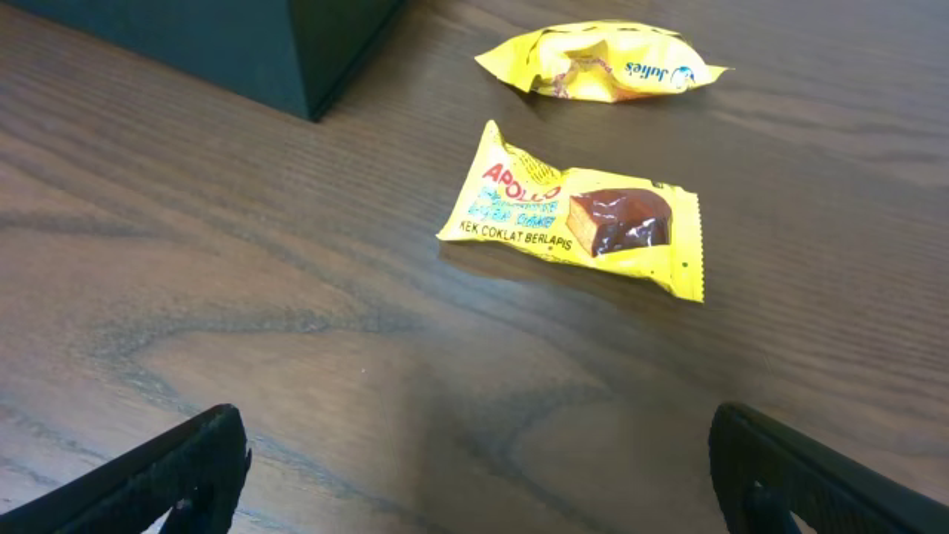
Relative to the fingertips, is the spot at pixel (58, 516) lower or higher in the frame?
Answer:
In the frame, the spot at pixel (58, 516) appears lower than the fingertips.
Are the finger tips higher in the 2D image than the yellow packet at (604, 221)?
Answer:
No.
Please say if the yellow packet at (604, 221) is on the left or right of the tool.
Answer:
The answer is right.
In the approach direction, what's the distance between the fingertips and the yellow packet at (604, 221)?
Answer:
Roughly 0.11 m.
